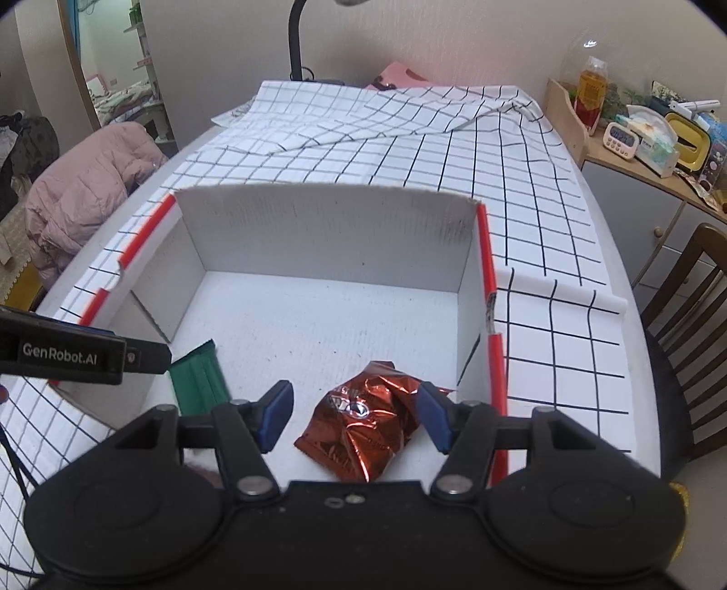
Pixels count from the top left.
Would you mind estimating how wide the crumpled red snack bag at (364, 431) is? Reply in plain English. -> The real-world width of the crumpled red snack bag at (364, 431) is close to 6.0 centimeters.
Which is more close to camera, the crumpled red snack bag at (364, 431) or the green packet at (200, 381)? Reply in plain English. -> Of the crumpled red snack bag at (364, 431) and the green packet at (200, 381), the lower depth value goes to the crumpled red snack bag.
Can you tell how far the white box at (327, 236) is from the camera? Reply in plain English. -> The white box at (327, 236) is at a depth of 29.6 centimeters.
